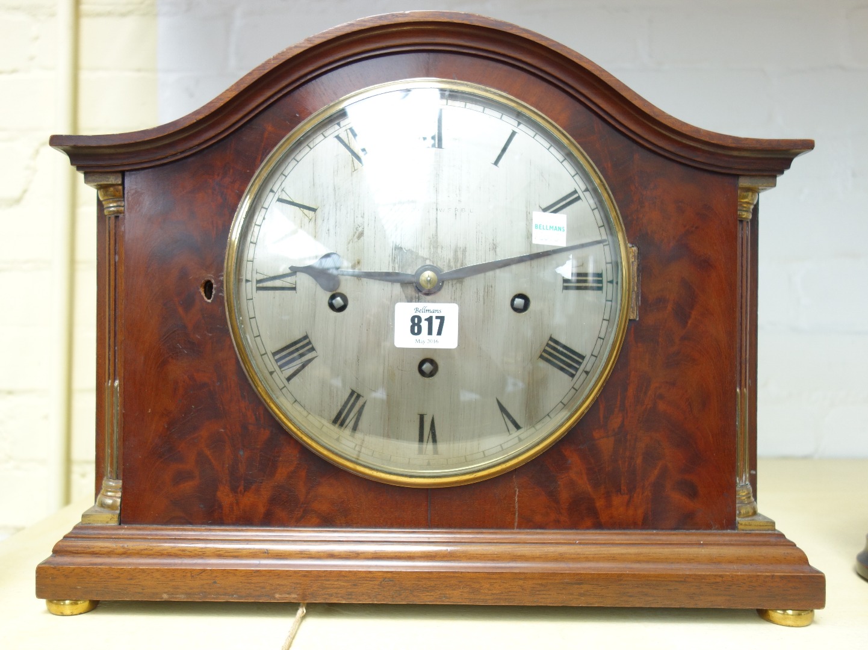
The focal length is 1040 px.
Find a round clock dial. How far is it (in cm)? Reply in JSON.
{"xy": [427, 281], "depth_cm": 51.2}
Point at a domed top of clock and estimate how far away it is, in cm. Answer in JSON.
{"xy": [430, 37], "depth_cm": 51.9}
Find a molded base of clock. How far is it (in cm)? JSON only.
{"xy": [431, 567], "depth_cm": 50.3}
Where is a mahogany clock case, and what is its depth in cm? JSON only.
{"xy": [286, 486], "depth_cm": 52.1}
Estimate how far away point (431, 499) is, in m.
0.522
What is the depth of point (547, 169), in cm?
52.0
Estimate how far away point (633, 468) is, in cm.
52.2
